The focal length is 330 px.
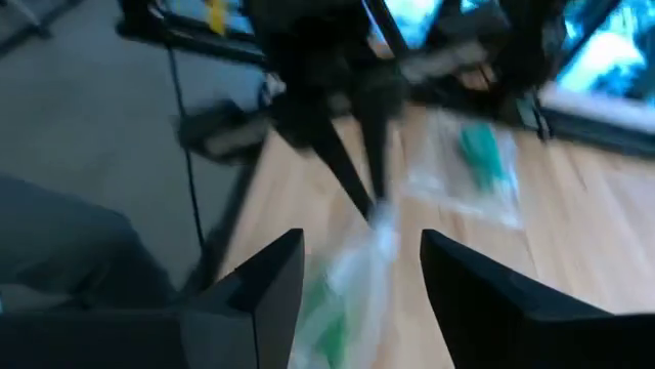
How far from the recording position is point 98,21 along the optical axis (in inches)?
70.58

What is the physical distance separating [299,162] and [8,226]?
38.6 centimetres

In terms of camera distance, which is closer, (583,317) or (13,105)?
(583,317)

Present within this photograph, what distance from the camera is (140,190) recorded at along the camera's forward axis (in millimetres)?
1205

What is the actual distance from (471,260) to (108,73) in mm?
1920

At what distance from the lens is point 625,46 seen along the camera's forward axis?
2.596m

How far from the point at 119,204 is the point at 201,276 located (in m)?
1.047

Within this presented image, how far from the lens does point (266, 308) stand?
2.62 inches

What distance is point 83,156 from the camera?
4.102 ft

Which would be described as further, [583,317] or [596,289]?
[596,289]

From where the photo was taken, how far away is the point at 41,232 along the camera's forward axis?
1.487 feet

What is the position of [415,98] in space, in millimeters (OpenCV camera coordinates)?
(138, -147, 557)

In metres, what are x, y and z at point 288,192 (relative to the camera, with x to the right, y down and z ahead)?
(-0.055, 0.007, 0.406)

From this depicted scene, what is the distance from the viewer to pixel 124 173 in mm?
1235

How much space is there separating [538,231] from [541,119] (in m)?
0.208

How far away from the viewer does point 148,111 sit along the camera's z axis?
1448 mm
